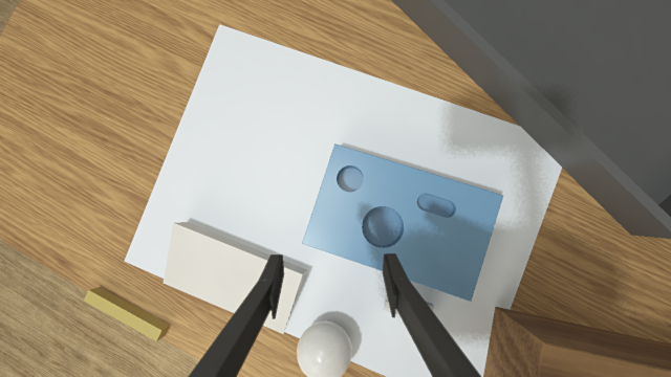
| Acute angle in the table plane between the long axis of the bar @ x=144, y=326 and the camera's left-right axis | 25° |
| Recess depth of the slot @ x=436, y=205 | 0.8 centimetres |
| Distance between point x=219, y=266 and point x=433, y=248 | 17.5 centimetres |
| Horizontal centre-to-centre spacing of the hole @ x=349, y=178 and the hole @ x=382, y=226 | 4.6 centimetres |
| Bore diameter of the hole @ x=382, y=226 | 3.3 centimetres |
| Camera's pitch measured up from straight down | 6° |
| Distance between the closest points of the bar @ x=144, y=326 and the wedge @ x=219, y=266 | 3.0 centimetres |
